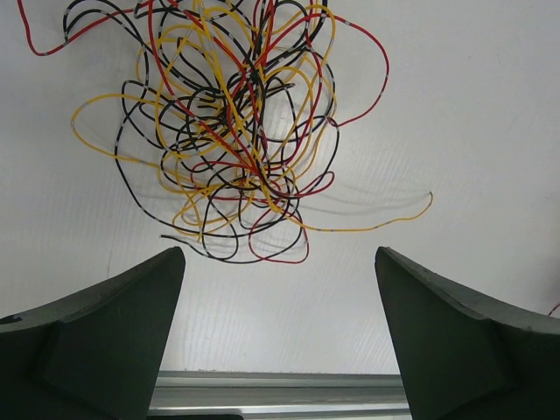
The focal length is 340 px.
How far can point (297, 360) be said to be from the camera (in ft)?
1.04

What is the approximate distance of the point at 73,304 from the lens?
0.09 meters

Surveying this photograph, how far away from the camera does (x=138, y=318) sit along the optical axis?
10.3 centimetres

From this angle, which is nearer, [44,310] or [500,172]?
[44,310]

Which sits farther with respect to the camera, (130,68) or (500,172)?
(500,172)

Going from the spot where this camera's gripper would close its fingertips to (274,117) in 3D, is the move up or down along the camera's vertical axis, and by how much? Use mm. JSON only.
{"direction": "up", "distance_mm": 82}

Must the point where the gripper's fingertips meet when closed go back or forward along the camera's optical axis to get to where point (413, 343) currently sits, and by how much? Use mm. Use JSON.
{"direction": "back", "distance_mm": 43}

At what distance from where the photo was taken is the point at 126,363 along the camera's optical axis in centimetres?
9.5

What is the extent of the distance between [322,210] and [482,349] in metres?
0.20

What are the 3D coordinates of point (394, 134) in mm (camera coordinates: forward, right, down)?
(260, 85, -62)

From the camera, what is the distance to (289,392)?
0.33 metres

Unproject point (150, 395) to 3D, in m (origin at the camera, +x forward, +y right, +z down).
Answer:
(0.112, -0.044, 0.059)

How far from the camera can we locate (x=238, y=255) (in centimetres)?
26.0

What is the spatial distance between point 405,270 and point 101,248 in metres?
0.20

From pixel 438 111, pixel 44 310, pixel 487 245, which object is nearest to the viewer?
pixel 44 310

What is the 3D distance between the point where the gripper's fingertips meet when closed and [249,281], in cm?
12.9

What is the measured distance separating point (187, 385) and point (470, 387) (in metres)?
0.27

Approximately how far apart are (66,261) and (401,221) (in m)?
0.25

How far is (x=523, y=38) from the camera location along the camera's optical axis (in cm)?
26.1

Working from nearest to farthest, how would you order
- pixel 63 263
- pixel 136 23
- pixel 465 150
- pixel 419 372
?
pixel 419 372, pixel 136 23, pixel 63 263, pixel 465 150

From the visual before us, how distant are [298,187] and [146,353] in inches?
6.60

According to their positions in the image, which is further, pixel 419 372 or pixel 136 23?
pixel 136 23

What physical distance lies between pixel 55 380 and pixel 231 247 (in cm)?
19.0

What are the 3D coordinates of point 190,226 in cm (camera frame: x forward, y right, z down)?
(24.0, -6.4, 0.7)

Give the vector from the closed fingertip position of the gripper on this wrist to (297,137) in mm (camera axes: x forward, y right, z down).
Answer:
(90, 12, -71)

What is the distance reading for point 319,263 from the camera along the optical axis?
0.932 ft

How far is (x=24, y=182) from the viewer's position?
20.2 cm
